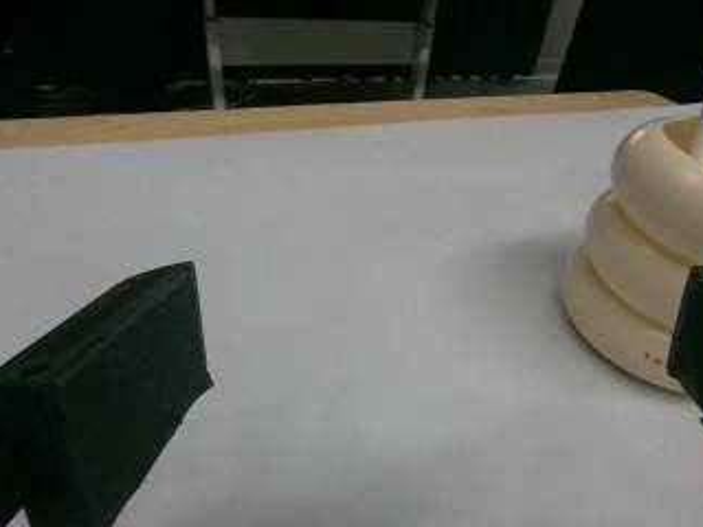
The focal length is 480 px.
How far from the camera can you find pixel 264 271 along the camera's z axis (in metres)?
0.254

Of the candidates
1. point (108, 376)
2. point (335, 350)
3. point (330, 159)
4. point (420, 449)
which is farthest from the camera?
point (330, 159)

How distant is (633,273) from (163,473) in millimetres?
195

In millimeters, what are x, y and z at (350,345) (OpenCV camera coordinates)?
(0, 37, 218)

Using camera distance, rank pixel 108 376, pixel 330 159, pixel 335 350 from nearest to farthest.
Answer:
pixel 108 376, pixel 335 350, pixel 330 159

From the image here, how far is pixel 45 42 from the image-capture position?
1.646 m

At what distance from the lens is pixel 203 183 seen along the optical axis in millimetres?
316

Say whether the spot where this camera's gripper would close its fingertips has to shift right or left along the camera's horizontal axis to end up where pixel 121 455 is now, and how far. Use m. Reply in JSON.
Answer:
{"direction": "left", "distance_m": 0.050}

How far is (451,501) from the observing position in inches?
6.50

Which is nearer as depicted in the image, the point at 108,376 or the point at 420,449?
the point at 108,376

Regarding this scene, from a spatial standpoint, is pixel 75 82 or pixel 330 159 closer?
pixel 330 159

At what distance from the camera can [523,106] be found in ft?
1.771

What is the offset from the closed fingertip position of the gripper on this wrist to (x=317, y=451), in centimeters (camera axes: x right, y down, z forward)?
(-3.1, 6.2, 6.6)

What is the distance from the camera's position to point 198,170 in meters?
0.329

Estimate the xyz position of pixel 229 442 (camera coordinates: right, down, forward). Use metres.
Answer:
(-0.044, 0.066, 0.179)

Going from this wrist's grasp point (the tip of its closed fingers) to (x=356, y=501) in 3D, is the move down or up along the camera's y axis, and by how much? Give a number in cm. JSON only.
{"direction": "down", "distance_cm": 7.4}

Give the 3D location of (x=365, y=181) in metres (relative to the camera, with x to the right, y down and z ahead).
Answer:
(0.011, -0.057, 0.334)

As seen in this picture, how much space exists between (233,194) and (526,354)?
200 millimetres

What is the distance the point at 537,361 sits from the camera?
21.7cm

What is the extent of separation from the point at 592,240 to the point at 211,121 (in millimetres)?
343

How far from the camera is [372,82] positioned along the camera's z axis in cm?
224.9

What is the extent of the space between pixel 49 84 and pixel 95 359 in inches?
81.47

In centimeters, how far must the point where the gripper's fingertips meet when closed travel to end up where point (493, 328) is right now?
13.3

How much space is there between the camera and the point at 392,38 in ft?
5.806

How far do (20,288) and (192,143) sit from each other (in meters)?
0.164

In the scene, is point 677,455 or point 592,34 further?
point 592,34

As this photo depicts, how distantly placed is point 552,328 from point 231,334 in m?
0.156
